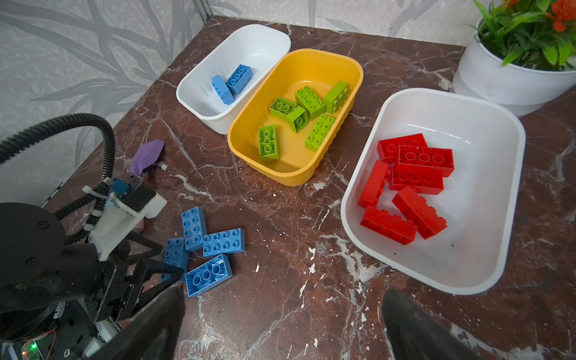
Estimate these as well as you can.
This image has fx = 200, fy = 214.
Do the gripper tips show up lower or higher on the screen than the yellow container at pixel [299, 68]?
lower
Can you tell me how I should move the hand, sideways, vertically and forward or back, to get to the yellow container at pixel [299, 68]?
right by 1.7 inches; up by 3.7 inches; forward by 16.0 inches
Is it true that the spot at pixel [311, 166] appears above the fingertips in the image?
yes
